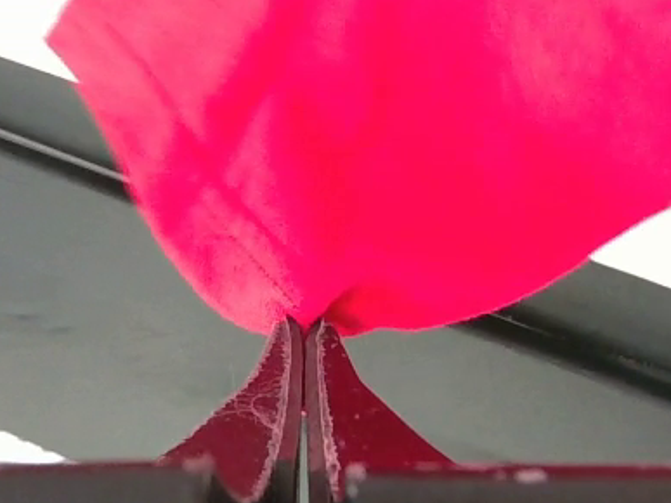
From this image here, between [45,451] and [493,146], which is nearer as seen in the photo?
[493,146]

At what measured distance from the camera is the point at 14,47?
0.738 ft

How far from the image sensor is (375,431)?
0.088 m

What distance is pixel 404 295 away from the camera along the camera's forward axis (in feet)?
0.639

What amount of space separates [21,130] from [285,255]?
11.3cm

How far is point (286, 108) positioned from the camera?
0.637ft

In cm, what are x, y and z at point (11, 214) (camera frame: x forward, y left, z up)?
(24.2, 11.8, 1.4)

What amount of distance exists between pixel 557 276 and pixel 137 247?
0.457 feet

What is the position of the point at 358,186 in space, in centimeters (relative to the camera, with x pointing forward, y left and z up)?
(19.4, -0.6, 1.9)

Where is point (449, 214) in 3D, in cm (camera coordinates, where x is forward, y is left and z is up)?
(19.5, -3.3, 1.1)

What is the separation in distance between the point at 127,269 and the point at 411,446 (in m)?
0.177

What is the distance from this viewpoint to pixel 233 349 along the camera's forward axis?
0.787 ft

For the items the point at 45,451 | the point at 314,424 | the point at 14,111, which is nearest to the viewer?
the point at 314,424

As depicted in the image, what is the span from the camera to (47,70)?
22.5 centimetres

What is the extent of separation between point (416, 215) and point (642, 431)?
10.5cm

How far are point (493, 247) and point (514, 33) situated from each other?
0.059 metres

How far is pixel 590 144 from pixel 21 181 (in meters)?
0.189

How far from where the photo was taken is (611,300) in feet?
0.695

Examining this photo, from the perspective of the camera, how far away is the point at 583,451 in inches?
8.92

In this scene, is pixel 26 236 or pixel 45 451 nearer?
pixel 26 236

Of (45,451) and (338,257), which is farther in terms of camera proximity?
(45,451)

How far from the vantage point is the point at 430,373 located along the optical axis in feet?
0.751

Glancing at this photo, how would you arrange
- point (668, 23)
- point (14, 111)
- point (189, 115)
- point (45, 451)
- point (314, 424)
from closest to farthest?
point (314, 424) → point (668, 23) → point (189, 115) → point (14, 111) → point (45, 451)
